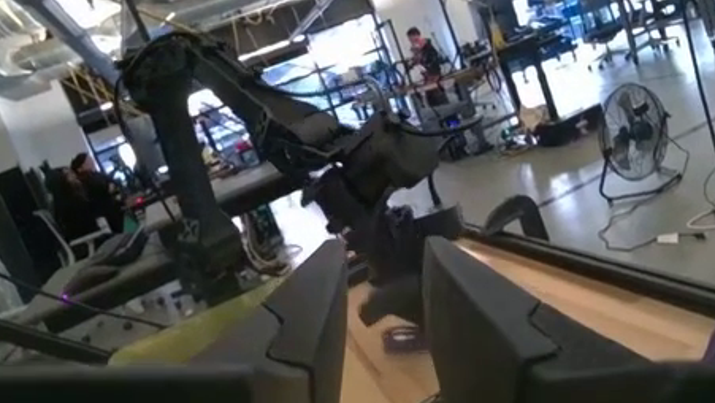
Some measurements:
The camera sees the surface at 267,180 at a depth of 4.2 ft.
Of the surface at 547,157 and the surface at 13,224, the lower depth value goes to the surface at 547,157.
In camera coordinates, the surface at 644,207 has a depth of 8.8 ft.
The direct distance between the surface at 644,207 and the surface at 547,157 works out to 5.0 ft.
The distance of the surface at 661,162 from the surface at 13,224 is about 18.1 ft.
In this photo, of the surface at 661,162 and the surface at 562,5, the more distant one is the surface at 562,5.
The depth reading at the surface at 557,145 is 14.5 ft.
